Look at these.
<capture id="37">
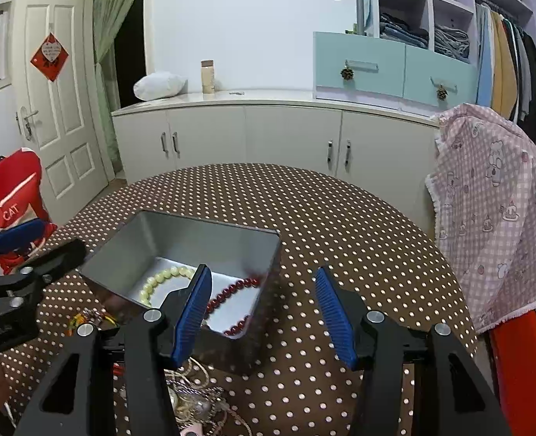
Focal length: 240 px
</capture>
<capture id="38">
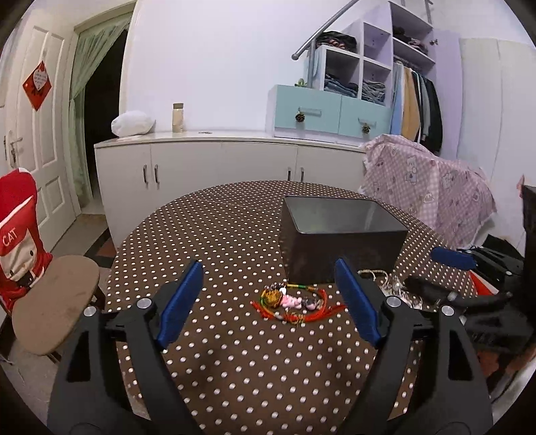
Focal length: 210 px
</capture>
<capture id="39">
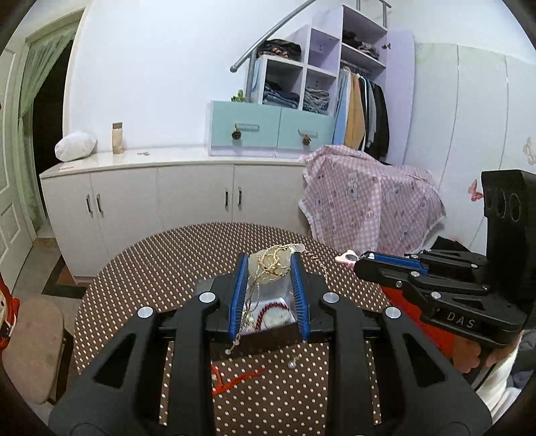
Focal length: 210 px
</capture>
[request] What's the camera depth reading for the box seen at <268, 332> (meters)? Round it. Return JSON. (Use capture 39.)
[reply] {"result_m": 0.21}
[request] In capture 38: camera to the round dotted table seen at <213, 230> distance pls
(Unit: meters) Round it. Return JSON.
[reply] {"result_m": 0.30}
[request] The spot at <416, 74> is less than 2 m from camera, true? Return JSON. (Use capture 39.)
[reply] {"result": true}
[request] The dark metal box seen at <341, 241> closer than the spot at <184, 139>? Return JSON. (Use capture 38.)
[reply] {"result": true}
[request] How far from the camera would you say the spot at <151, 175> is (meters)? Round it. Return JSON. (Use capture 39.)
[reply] {"result_m": 0.86}
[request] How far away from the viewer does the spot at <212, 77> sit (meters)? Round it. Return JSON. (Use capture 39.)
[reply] {"result_m": 1.15}
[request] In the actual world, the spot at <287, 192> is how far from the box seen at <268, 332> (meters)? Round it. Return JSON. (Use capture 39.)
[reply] {"result_m": 0.99}
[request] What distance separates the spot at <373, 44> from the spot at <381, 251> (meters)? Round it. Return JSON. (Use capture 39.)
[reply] {"result_m": 1.62}
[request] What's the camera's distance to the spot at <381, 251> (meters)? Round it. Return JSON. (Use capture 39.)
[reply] {"result_m": 0.94}
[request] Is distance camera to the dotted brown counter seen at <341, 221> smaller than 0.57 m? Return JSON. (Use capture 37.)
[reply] {"result": true}
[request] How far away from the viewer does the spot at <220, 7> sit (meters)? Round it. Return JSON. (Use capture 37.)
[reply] {"result_m": 0.98}
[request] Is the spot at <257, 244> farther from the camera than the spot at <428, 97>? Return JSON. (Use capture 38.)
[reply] {"result": false}
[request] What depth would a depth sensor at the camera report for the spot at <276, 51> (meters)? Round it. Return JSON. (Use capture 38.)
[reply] {"result_m": 1.10}
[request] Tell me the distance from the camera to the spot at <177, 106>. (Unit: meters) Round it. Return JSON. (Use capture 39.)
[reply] {"result_m": 1.15}
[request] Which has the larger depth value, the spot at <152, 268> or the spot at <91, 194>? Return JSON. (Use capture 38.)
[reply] {"result": "spot at <91, 194>"}
